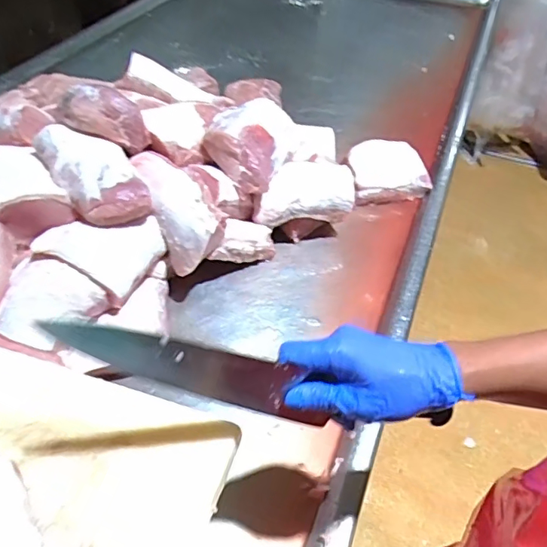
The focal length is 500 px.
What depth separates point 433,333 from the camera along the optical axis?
190.7 cm

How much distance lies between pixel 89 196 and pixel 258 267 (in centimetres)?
30.2

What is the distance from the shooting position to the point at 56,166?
71.2cm

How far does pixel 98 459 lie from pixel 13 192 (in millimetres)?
430

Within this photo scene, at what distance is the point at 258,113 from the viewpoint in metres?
0.865

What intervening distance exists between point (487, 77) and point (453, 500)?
1.859 m

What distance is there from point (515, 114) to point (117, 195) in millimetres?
2503

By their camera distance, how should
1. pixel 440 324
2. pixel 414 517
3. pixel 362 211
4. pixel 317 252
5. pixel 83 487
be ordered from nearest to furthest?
1. pixel 83 487
2. pixel 317 252
3. pixel 362 211
4. pixel 414 517
5. pixel 440 324

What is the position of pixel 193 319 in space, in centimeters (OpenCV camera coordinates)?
(-12.2, 6.9, 76.6)

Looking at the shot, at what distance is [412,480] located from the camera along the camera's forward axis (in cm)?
143.8

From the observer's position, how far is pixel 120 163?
720 millimetres

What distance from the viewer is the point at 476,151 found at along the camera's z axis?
2.680 m

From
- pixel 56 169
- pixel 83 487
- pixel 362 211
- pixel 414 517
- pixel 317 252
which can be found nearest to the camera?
pixel 83 487

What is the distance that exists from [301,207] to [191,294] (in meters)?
0.228

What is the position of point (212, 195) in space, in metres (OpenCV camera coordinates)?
(-0.090, -0.116, 0.749)

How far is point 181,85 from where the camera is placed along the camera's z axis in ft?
3.166

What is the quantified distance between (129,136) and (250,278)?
29.1 cm

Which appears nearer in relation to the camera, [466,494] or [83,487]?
[83,487]

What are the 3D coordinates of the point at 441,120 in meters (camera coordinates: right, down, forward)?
(0.434, -0.397, 1.301)

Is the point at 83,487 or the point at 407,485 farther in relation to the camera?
the point at 407,485

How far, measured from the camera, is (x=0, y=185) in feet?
2.300

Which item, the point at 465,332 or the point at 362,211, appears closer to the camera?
the point at 362,211

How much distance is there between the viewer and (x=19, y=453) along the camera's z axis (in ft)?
1.436
